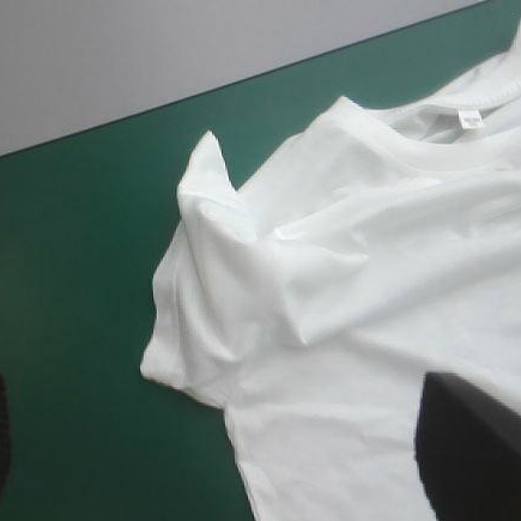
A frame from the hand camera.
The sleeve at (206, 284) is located 27.7 cm from the end effector's fingertips.
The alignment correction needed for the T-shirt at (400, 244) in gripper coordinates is 12.7 cm right and 6.0 cm down.
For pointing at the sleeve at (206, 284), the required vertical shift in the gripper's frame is down.
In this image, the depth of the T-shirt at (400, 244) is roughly 39.5 cm.
